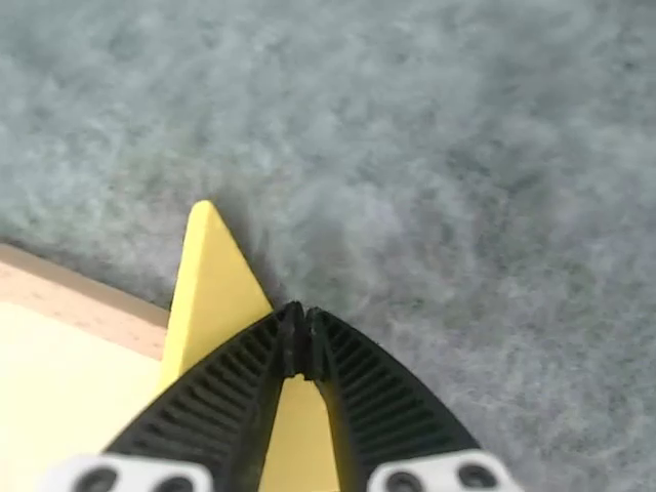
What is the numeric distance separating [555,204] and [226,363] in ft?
0.299

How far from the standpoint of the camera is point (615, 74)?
11.3cm

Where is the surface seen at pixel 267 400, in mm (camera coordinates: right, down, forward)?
(-16, 34, 102)

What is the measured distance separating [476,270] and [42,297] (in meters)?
0.111

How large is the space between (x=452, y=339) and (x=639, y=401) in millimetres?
61

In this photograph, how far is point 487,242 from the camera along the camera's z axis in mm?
123

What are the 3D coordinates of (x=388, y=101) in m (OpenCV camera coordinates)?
(0.012, -0.035, 0.113)

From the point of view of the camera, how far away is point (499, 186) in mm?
119

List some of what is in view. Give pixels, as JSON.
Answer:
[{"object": "yellow triangle", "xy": [213, 282]}]

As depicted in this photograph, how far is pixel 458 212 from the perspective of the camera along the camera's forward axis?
0.396ft

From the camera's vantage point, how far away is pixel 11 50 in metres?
0.109

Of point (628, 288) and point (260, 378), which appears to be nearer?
point (260, 378)

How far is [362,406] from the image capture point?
0.299ft

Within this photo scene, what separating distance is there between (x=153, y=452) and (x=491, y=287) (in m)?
0.091

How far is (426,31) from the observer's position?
0.110m

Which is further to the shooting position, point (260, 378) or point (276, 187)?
point (276, 187)

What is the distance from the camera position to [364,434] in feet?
0.280
